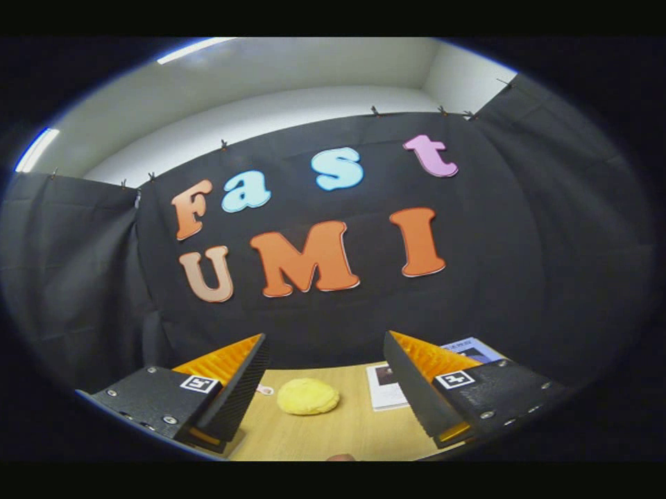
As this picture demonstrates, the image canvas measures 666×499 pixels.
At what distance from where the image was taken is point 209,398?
5.4 cm

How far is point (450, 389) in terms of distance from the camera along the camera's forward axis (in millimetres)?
61

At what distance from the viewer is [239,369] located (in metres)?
0.09

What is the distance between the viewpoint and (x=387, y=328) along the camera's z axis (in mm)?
620

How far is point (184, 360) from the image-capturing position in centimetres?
68.3

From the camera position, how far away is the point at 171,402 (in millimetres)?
42

